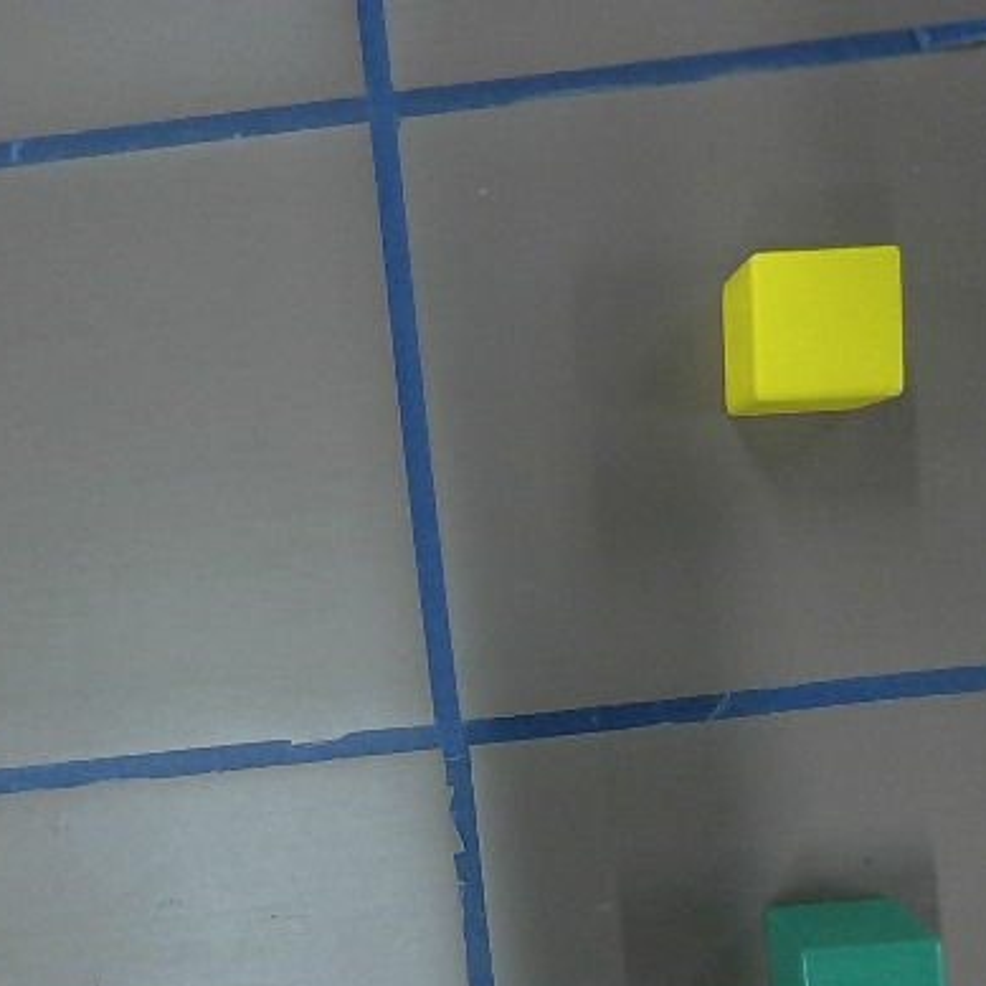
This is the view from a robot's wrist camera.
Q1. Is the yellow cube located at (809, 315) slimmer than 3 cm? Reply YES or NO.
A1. NO

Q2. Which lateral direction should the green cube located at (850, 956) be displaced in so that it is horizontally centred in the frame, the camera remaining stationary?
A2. left

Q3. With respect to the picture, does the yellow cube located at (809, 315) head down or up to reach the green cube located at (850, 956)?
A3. down

